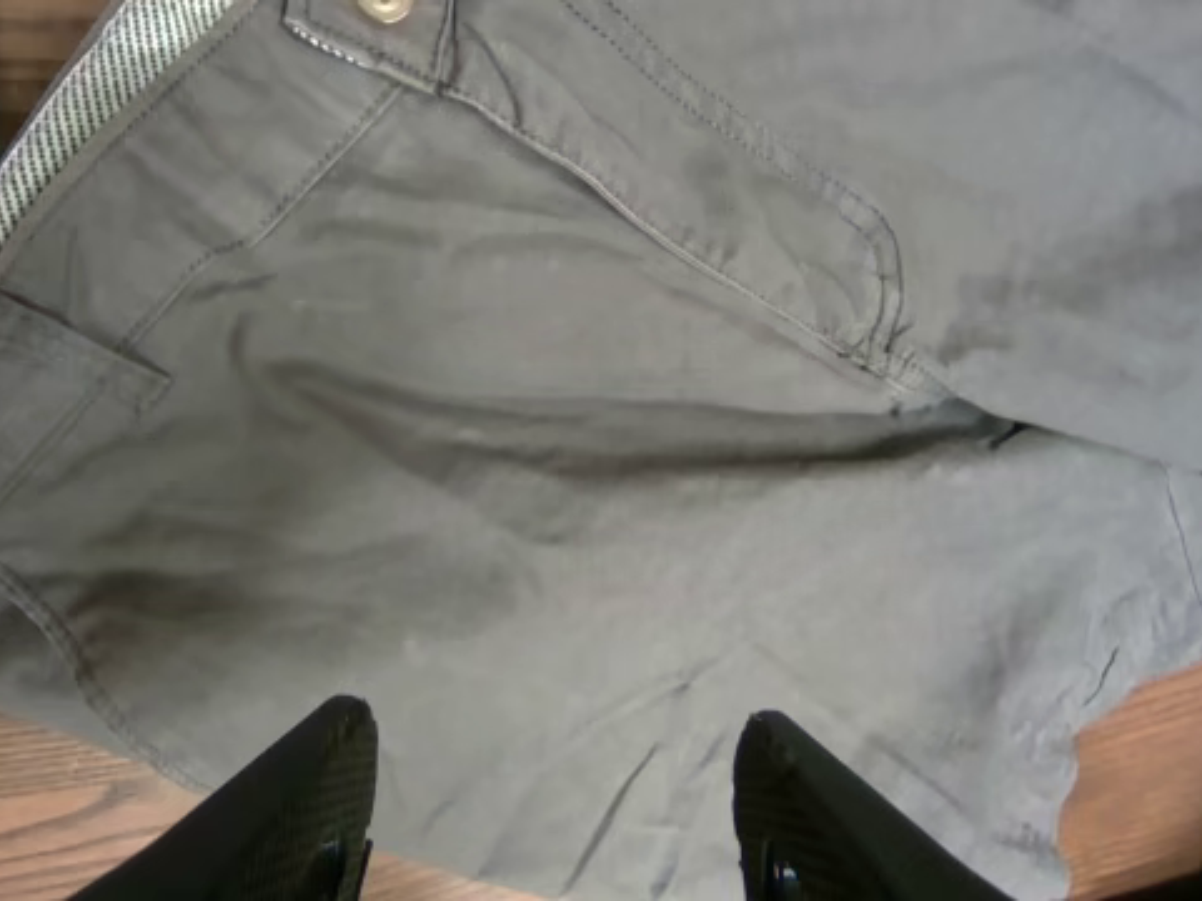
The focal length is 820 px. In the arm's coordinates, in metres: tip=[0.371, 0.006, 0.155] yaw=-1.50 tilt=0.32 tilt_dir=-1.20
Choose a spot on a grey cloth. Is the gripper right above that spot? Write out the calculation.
Grey cloth: pixel (477, 384)
Where the gripper would land: (391, 378)
Gap right in the picture ≈ 0.026 m
Gap up in the picture ≈ -0.004 m
Picture right, in the arm's axes = (cos(yaw), sin(yaw)) = (cos(-1.50), sin(-1.50)) = (0.071, -0.997)
Picture up, in the arm's axes = (-sin(yaw), cos(yaw)) = (0.997, 0.071)
Move = gap right · picture right + gap up · picture up = 0.026 · (0.071, -0.997) + (-0.004) · (0.997, 0.071) = (-0.002, -0.026) m
New position = tip + move = (0.371, 0.006) + (-0.002, -0.026) = (0.369, -0.020) m
Distance to move = √((-0.002)² + (-0.026)²) = 0.026 m
Lined up (within 0.02 m)? 0.026 ≥ 0.02, so no
